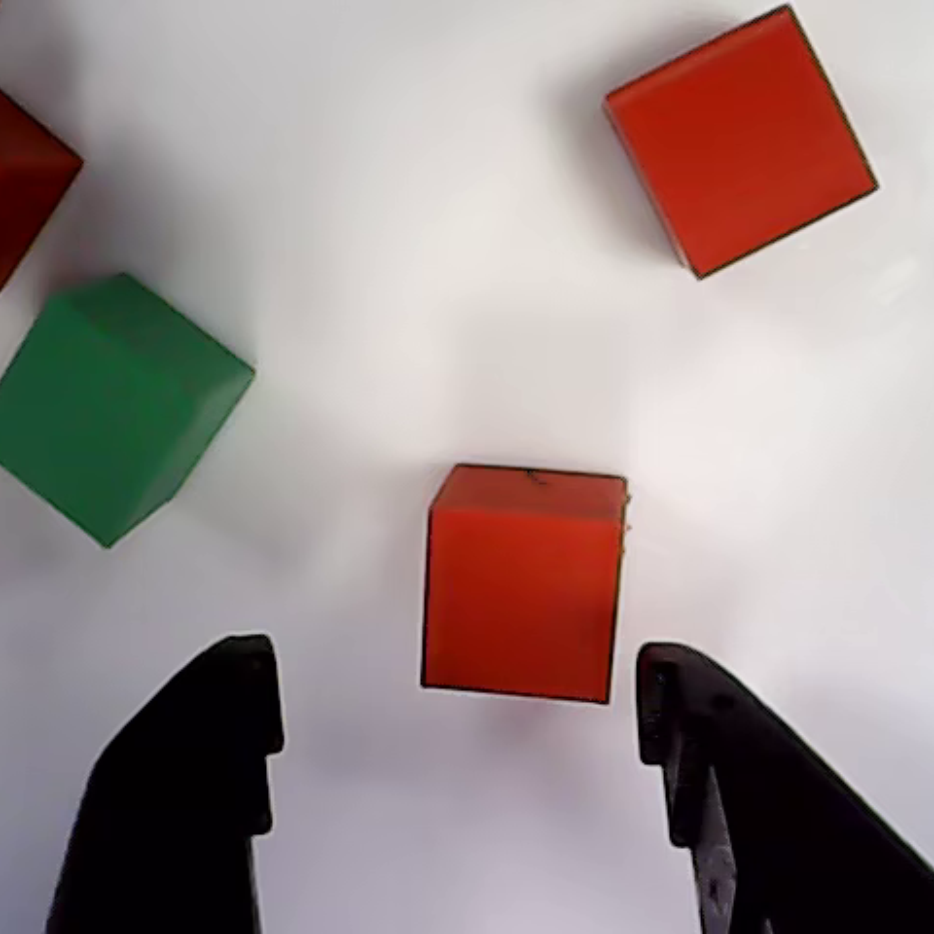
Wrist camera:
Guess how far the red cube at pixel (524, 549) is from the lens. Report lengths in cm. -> 11.4 centimetres
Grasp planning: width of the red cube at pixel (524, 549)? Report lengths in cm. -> 2.0 centimetres
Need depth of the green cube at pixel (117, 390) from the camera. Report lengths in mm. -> 110 millimetres
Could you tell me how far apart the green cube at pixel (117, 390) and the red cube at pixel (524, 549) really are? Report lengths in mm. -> 48 millimetres
